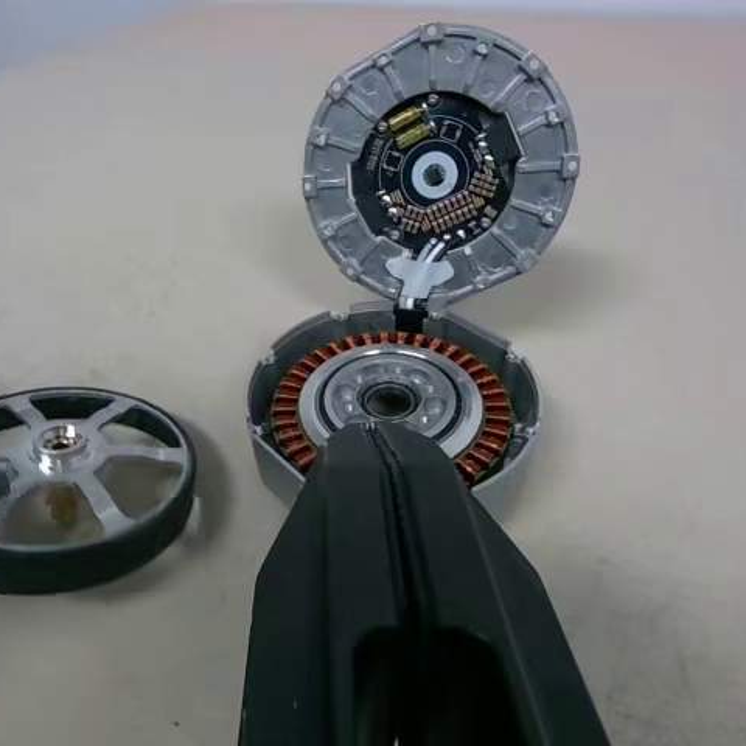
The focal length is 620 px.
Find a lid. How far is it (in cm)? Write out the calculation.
Pixel: (445, 163)
Opposite edges: (321, 238), (562, 96)
Span in pixels = √((562 - 321)² + (238 - 96)²) = 280 px
True span ≈ 9.0 cm
Distance from the camera = focal length · true span / span in pixels = 620 · 9.0 / 280 = 19.9 cm
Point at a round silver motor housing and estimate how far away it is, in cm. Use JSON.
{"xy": [369, 317], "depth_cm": 23.2}
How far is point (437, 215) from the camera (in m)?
0.219
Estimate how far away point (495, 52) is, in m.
0.193
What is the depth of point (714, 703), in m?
0.147
